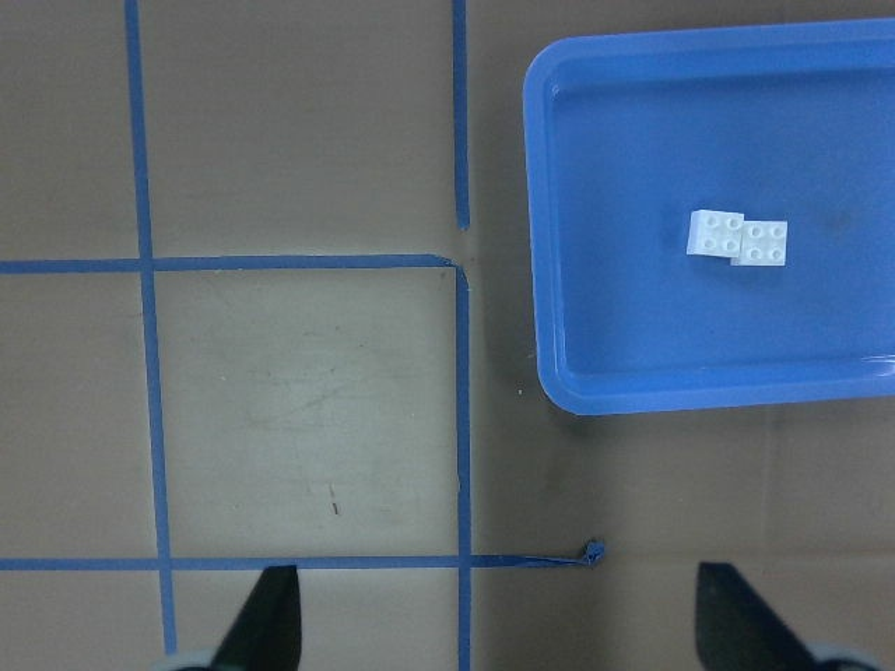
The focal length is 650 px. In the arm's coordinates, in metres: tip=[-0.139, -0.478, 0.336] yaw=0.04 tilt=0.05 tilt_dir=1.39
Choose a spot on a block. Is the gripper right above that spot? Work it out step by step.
Block: pixel (716, 231)
Going straight down, the gripper lands at: (466, 381)
Gap right in the picture: about 0.183 m
Gap up in the picture: about 0.109 m
Picture right, in the arm's axes = (cos(yaw), sin(yaw)) = (cos(0.04), sin(0.04)) = (0.999, 0.040)
Picture up, in the arm's axes = (-sin(yaw), cos(yaw)) = (-0.040, 0.999)
Move = gap right * picture right + gap up * picture up = 0.183 * (0.999, 0.040) + 0.109 * (-0.040, 0.999) = (0.178, 0.116) m
Goal = tip + move = (-0.139, -0.478) + (0.178, 0.116) = (0.039, -0.362) m
Distance to move = sqrt(0.178^2 + 0.116^2) = 0.212 m
Lined up (within 0.02 m)? 0.212 >= 0.02, so no
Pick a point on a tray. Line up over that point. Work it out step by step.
Tray: pixel (765, 122)
Going straight down, the gripper lands at: (466, 381)
Gap right in the picture: about 0.226 m
Gap up in the picture: about 0.190 m
Picture right, in the arm's axes = (cos(yaw), sin(yaw)) = (cos(0.04), sin(0.04)) = (0.999, 0.040)
Picture up, in the arm's axes = (-sin(yaw), cos(yaw)) = (-0.040, 0.999)
Move = gap right * picture right + gap up * picture up = 0.226 * (0.999, 0.040) + 0.190 * (-0.040, 0.999) = (0.218, 0.199) m
Goal = tip + move = (-0.139, -0.478) + (0.218, 0.199) = (0.079, -0.279) m
Distance to move = sqrt(0.218^2 + 0.199^2) = 0.295 m
Already lined up (within 0.02 m)? 0.295 >= 0.02, so no
